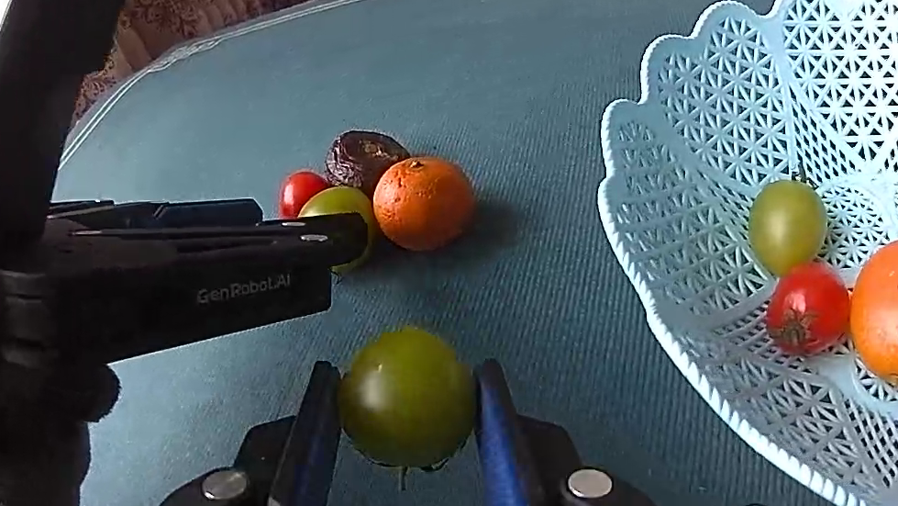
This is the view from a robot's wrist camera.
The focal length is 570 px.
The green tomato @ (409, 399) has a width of 1.1 in.
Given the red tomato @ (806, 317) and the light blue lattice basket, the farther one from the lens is the light blue lattice basket.
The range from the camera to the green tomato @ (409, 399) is 4.1 in.
